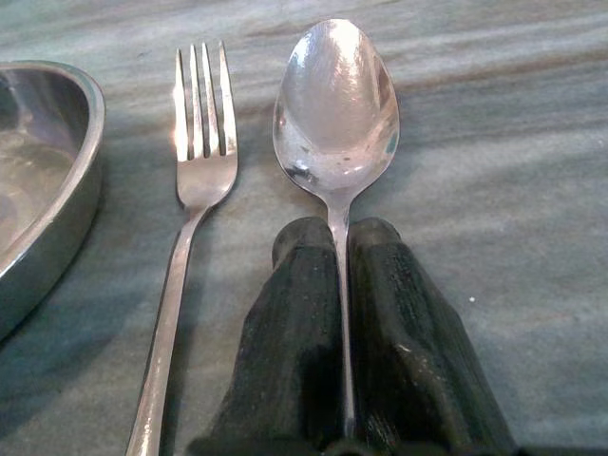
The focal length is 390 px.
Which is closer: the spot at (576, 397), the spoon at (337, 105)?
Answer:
The spot at (576, 397).
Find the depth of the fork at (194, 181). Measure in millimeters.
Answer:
134 millimeters.
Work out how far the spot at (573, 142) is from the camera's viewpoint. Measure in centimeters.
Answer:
12.1 centimeters.
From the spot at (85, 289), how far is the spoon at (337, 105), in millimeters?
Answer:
98 millimeters.
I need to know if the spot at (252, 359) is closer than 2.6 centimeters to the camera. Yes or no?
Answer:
No.
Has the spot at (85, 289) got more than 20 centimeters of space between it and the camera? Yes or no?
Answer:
No.
